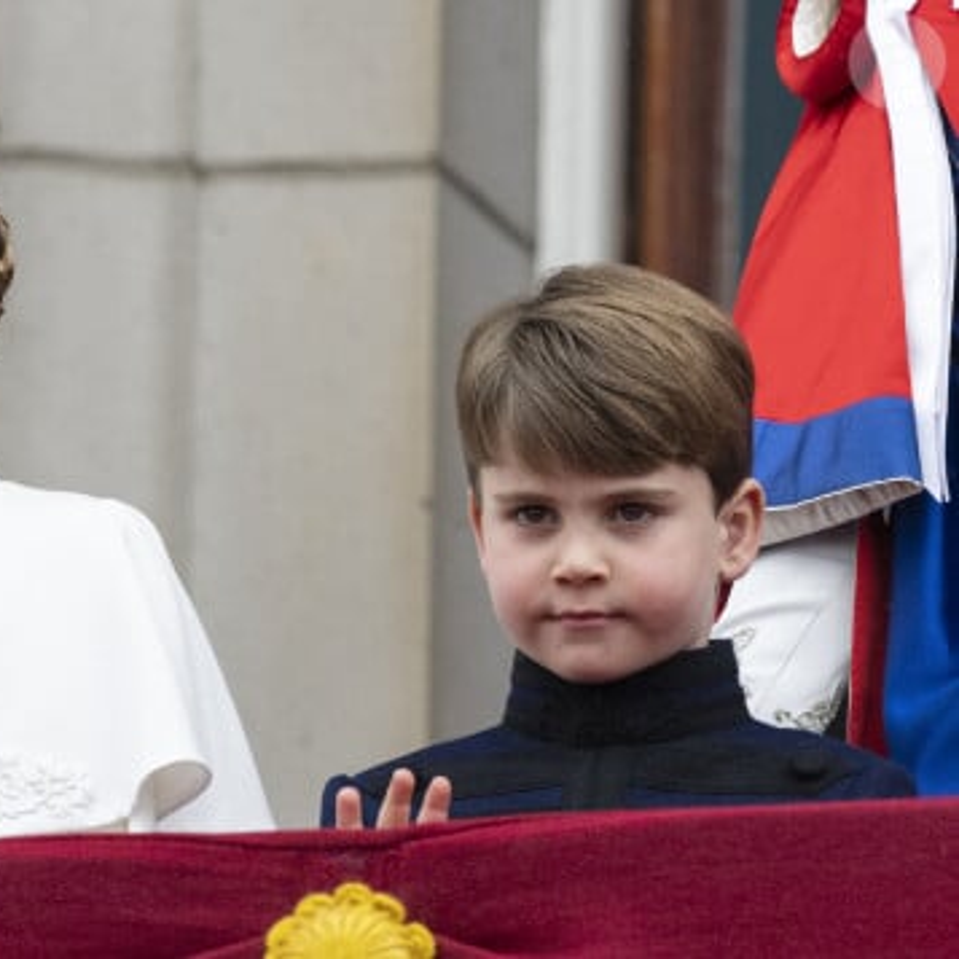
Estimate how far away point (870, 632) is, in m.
9.062
